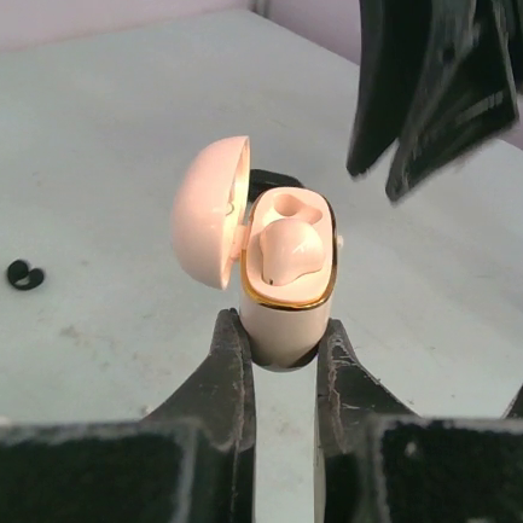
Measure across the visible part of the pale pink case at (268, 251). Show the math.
Physical size ≈ 4.9 cm
Edges: (194, 159), (326, 324)
Size in pixels = √((326 − 194)² + (324 − 159)²) = 211 px
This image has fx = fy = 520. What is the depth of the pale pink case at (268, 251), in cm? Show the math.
Distance from the camera = focal length × physical size ÷ size in pixels = 520 × 4.9 ÷ 211 = 12.1 cm
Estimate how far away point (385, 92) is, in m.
0.283
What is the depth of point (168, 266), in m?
0.437
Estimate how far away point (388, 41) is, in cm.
26.8
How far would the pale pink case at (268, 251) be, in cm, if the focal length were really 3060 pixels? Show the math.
Distance from the camera = focal length × physical size ÷ size in pixels = 3060 × 4.9 ÷ 211 = 71.1 cm
